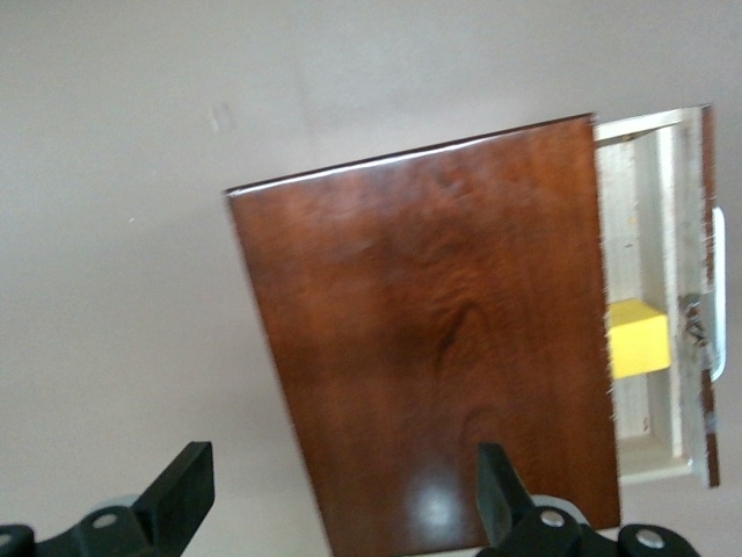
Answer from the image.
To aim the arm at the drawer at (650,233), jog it 0.244 metres right and 0.085 metres up.
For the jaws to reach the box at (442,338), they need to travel 0.061 metres right, 0.006 metres up and 0.175 metres forward.
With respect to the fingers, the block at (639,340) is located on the right.
